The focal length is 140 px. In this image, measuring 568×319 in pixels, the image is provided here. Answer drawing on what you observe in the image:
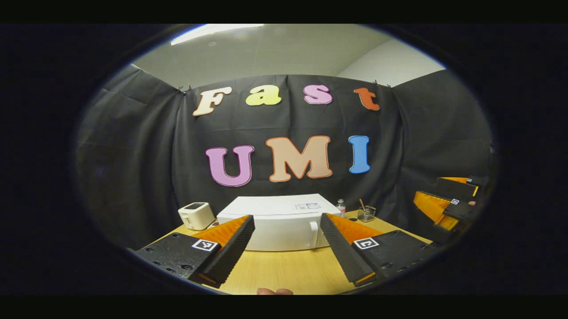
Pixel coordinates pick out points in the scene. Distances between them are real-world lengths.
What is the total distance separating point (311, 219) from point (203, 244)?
398mm

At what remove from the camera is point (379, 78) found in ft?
2.423

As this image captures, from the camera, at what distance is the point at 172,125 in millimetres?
708

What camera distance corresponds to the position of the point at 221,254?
64mm

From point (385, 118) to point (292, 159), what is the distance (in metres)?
0.687

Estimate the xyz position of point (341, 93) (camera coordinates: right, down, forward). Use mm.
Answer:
(376, -514, 774)

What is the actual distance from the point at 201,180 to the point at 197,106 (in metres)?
0.537

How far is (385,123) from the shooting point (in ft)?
2.309

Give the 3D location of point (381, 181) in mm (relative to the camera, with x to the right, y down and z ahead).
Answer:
(616, 138, 730)

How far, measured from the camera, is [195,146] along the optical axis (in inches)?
29.16

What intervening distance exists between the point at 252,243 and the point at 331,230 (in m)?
0.431

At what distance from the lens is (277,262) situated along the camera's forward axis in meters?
0.370

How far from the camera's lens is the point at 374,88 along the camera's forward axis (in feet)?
2.491

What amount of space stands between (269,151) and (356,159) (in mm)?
504

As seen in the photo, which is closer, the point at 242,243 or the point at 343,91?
the point at 242,243

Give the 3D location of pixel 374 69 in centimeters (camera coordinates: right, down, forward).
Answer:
(77.5, -90.4, 76.3)

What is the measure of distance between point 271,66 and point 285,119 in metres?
1.245

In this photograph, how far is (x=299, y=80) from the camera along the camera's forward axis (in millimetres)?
761

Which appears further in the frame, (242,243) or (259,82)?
(259,82)

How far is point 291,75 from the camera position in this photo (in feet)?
2.493
